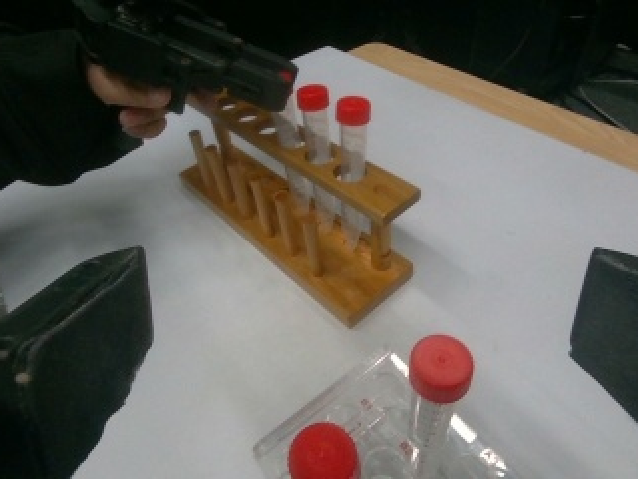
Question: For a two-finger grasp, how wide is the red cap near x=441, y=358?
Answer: 2.0 cm.

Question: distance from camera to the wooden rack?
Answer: 31.8 cm.

